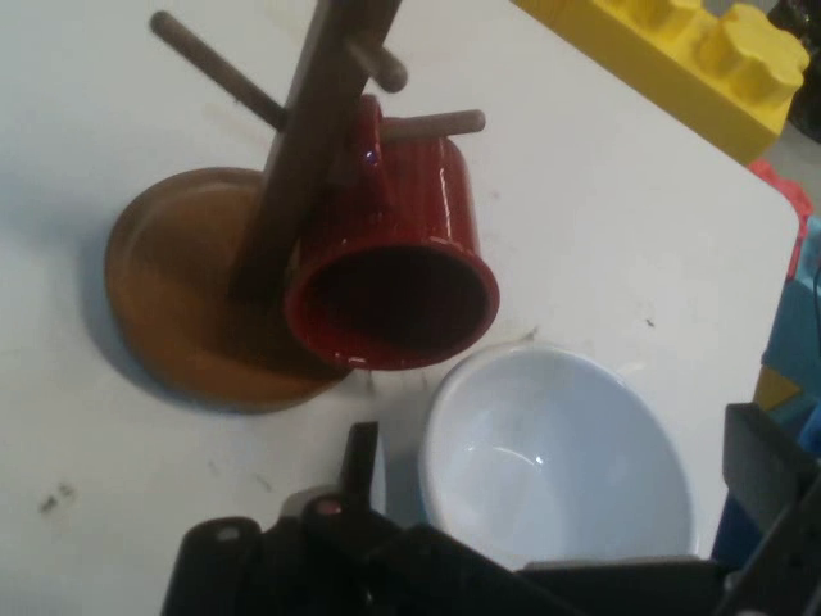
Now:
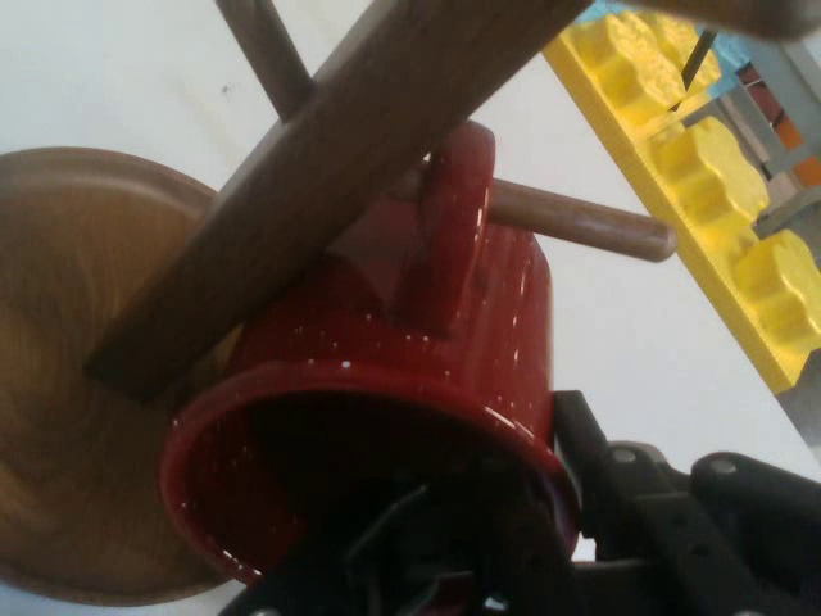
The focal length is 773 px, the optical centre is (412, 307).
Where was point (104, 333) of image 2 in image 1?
[231, 275]
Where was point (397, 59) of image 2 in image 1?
[312, 91]
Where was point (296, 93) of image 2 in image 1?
[276, 118]
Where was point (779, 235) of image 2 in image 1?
[731, 10]
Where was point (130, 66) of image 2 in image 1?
[174, 113]
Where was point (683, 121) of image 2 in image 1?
out of view
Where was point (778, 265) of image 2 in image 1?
[731, 38]
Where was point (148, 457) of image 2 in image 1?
[281, 331]
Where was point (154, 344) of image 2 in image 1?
[260, 268]
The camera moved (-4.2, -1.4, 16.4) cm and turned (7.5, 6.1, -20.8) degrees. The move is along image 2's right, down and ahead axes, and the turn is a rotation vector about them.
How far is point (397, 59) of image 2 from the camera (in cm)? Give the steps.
Match in image 1: (312, 91)
Lens distortion: small
Without the rotation = (312, 91) rotated by (-7.5, -6.1, 20.8) degrees = (298, 157)
Parallax in x = 298 - 397 = -99 px
Pixels from centre = 298 - 412 = -114 px
Depth = (focal length · move right - pixels from centre · move ahead) / parallax = (773 · (-4.2) - (-114) · 16.4) / (-99) = (-3246.6 - (-1869.6)) / (-99) = -1377 / (-99) = 13.9 cm
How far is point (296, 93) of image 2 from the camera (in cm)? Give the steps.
Match in image 1: (276, 118)
Lens distortion: small
Without the rotation = (276, 118) rotated by (-7.5, -6.1, 20.8) degrees = (254, 168)
Parallax in y = 168 - 93 = 75 px
Pixels from centre = 168 - 307 = -139 px
Depth = (focal length · move down - pixels from centre · move ahead) / parallax = (773 · (-1.4) - (-139) · 16.4) / 75 = (-1082.2 - (-2279.6)) / 75 = 1197.4 / 75 = 16.0 cm
